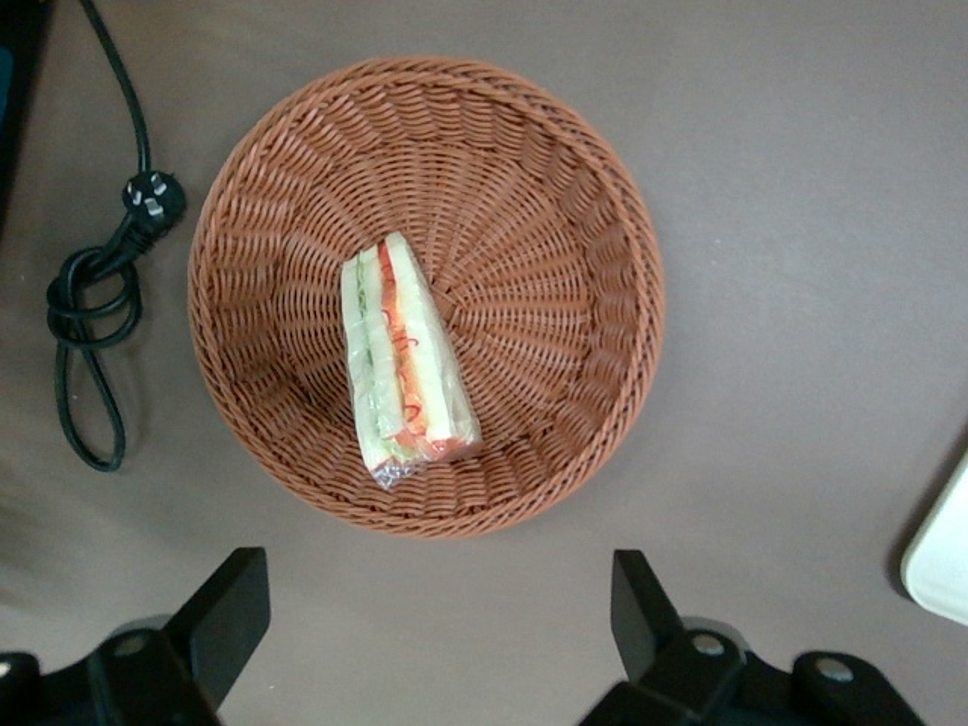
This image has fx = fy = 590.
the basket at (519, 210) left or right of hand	right
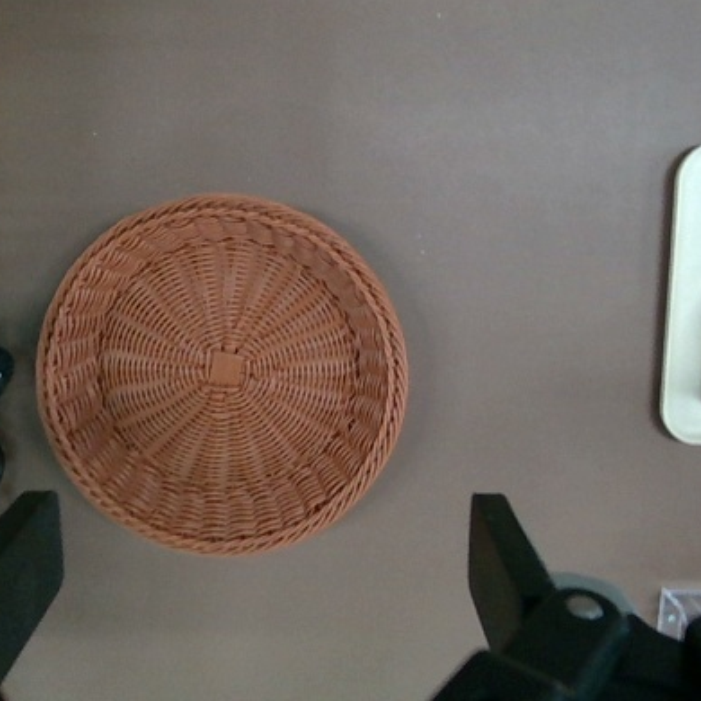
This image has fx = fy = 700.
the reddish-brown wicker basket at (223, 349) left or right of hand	left
